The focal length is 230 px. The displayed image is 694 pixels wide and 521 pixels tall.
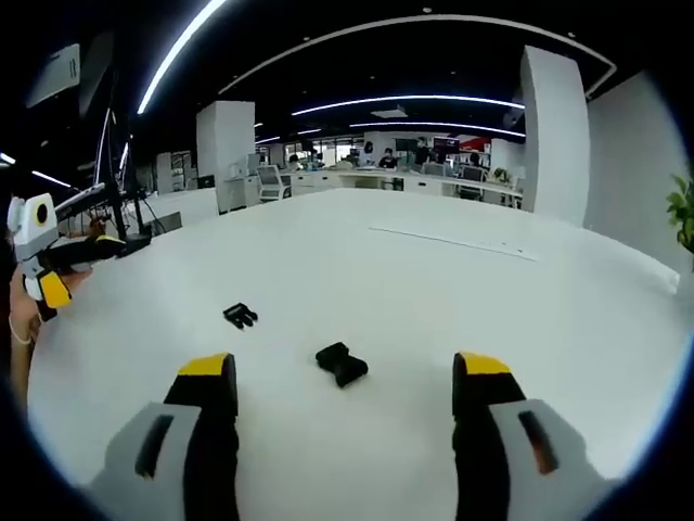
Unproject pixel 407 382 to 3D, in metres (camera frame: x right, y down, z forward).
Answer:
(0.037, 0.076, 0.122)

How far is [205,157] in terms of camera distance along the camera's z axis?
3.785 metres

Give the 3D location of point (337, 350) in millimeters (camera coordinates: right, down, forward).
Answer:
(-5, 57, 135)

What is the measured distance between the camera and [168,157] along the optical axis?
380.3cm

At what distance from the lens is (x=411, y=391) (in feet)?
0.381

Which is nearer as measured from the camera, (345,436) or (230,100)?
(345,436)

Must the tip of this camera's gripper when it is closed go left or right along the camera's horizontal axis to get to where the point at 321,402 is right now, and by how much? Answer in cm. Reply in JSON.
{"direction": "left", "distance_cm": 2.5}

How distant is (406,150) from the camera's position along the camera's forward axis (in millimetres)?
4535

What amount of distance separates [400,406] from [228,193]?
4758 millimetres

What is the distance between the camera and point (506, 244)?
13.29 inches

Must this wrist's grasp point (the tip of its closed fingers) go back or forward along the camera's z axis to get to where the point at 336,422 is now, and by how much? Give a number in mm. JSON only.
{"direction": "back", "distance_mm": 28}

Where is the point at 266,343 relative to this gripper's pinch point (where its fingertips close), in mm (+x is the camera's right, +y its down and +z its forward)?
(-69, 6, 23)

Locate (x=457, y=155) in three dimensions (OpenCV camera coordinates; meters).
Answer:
(2.592, -2.424, 4.511)

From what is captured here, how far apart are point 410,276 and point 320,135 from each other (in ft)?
19.563

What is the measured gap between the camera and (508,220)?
0.513 metres

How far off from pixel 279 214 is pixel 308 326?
0.434 meters

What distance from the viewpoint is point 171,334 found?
0.147m

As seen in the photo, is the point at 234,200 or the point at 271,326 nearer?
the point at 271,326

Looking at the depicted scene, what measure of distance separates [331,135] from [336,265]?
5866mm

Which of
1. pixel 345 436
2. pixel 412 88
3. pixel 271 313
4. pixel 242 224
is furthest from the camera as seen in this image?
pixel 412 88

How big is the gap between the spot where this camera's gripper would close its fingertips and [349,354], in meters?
0.021

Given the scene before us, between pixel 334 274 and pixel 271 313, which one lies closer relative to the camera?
pixel 271 313

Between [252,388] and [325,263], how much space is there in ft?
0.586

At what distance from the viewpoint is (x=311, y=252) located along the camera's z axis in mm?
309

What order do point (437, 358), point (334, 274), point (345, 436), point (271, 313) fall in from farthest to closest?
point (334, 274) → point (271, 313) → point (437, 358) → point (345, 436)

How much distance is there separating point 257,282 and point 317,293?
70mm

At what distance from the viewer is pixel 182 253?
0.317 metres
